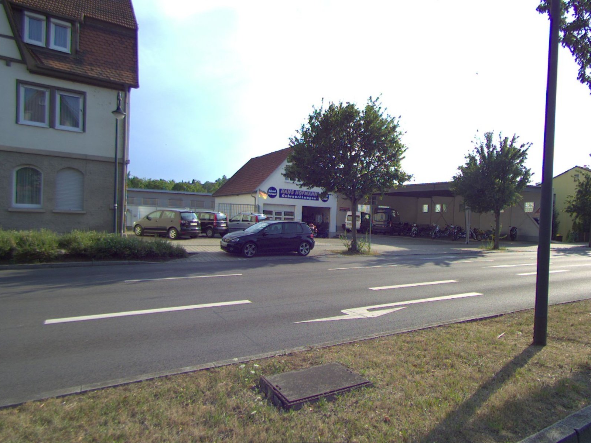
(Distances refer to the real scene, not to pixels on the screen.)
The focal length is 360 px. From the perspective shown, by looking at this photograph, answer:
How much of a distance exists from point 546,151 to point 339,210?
4224cm

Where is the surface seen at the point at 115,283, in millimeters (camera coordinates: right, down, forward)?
(-4128, 1369, 8638)

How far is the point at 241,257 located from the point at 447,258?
28.1ft

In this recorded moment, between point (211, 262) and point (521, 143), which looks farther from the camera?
point (521, 143)

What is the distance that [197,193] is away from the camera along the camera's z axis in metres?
52.7

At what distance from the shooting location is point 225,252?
15309 mm

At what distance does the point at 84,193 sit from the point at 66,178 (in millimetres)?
854

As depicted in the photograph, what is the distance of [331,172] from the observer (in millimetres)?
18433

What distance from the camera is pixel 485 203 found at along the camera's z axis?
78.5 ft

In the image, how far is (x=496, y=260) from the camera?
48.9 feet

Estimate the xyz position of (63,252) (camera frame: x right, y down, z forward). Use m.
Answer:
(-7.74, 1.00, 12.65)

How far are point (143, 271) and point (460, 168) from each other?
1999cm

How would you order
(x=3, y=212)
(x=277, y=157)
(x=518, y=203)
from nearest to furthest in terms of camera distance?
(x=3, y=212) → (x=277, y=157) → (x=518, y=203)

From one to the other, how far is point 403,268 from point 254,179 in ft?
69.9

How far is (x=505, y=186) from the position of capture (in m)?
23.9

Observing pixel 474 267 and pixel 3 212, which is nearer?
pixel 474 267

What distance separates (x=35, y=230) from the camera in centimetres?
1223

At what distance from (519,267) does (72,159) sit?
1732 centimetres

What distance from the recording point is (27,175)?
570 inches

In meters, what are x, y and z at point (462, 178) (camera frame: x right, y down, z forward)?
(10.85, -2.70, 23.00)

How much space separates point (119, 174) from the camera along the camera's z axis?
1568 centimetres

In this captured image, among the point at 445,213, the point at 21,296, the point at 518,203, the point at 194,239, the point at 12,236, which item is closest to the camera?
the point at 21,296

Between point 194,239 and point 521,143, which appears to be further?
point 521,143
